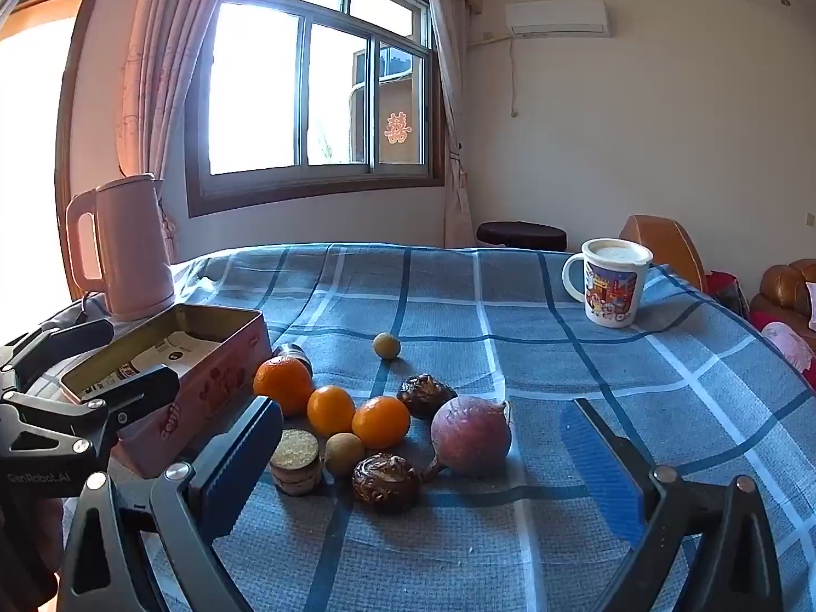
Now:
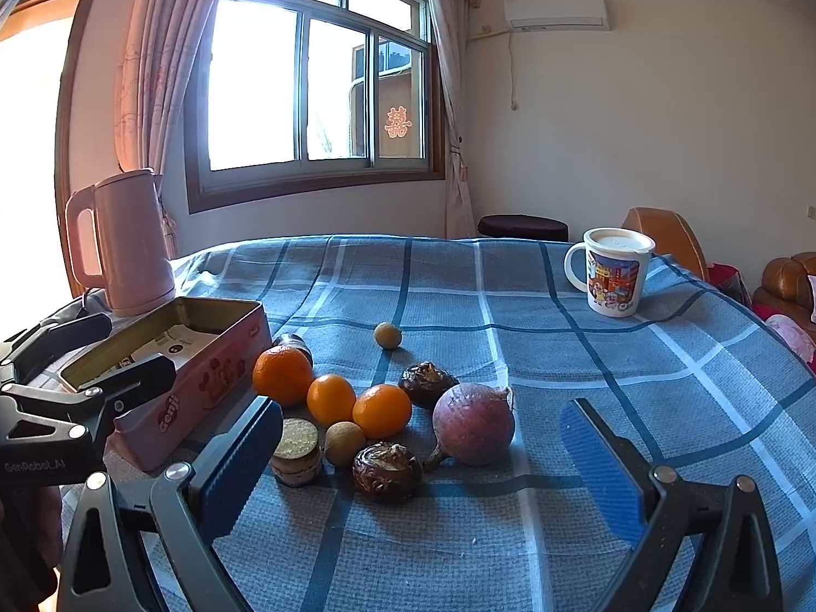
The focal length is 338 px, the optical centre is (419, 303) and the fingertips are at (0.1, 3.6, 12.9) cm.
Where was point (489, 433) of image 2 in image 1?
[486, 445]
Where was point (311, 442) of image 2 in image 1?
[312, 453]
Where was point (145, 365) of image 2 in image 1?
[148, 377]
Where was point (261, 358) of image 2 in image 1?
[261, 369]
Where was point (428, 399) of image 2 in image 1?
[427, 411]
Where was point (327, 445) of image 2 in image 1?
[327, 456]
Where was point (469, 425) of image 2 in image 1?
[467, 437]
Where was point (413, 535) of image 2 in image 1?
[411, 543]
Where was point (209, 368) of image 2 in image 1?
[210, 377]
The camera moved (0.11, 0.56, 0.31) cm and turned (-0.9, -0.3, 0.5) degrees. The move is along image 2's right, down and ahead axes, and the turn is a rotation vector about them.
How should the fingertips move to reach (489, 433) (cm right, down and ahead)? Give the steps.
In image 1: (486, 445)
Lens distortion: small
Corrected for the turn = (486, 445) rotated by (0.9, 0.3, -0.5) degrees = (489, 438)
Shift in y = 438 − 433 = 5 px, too small to triangulate
Depth ≈ 17.3 cm
Right of the camera ≈ 3.8 cm
Down from the camera ≈ 7.2 cm
Offset = (right, down, depth) − fingertips = (3.8, 7.2, 17.3) − (0.1, 3.6, 12.9) = (3.7, 3.6, 4.4) cm
Would the fingertips close on that exact spot? no
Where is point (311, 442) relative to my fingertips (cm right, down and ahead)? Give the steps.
In image 1: (312, 453)
Lens distortion: too large to triangulate
Depth ≈ 17.6 cm
Right of the camera ≈ -6.3 cm
Down from the camera ≈ 8.1 cm
Offset = (right, down, depth) − fingertips = (-6.3, 8.1, 17.6) − (0.1, 3.6, 12.9) = (-6.4, 4.5, 4.7) cm
Would the fingertips close on that exact spot? no
